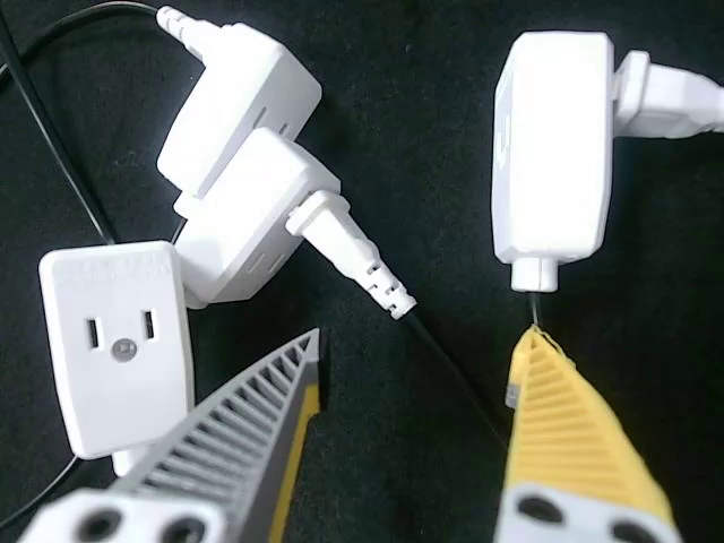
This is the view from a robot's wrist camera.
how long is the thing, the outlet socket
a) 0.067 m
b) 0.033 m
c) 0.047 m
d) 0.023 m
c)
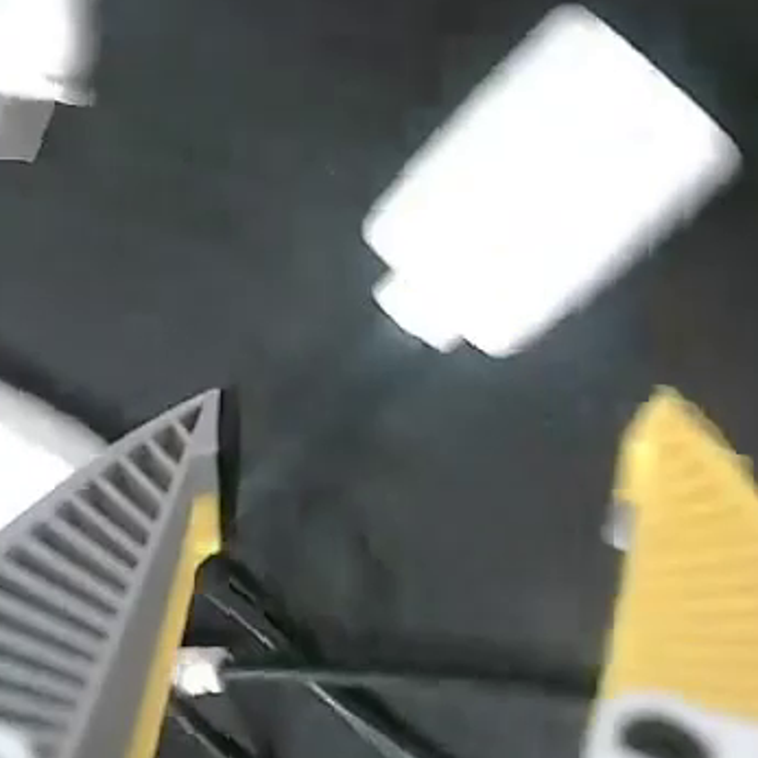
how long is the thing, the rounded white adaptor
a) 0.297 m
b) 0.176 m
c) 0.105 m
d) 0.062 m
d)
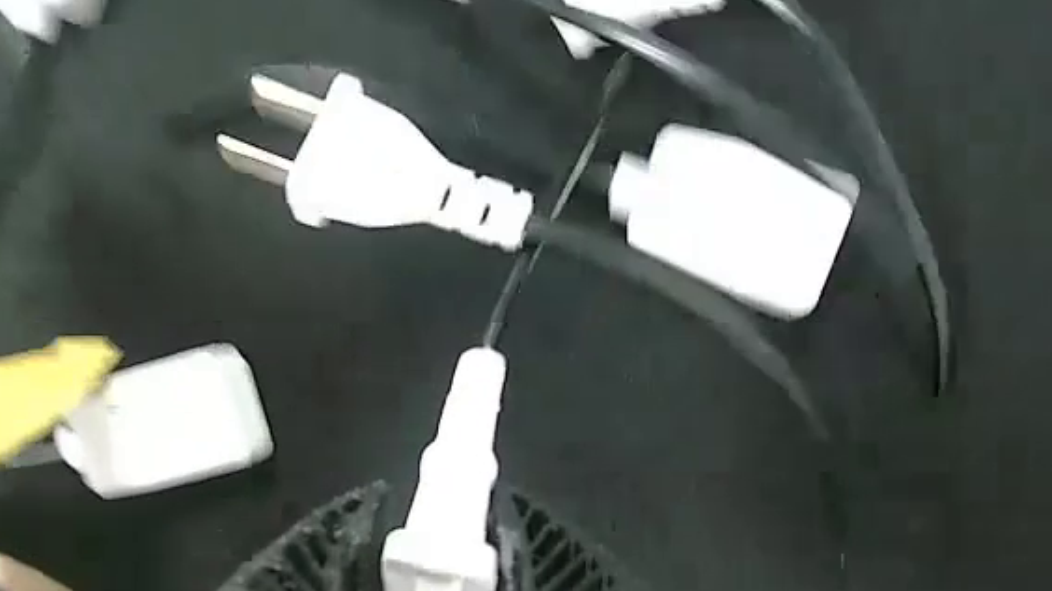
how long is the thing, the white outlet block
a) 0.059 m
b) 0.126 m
a)
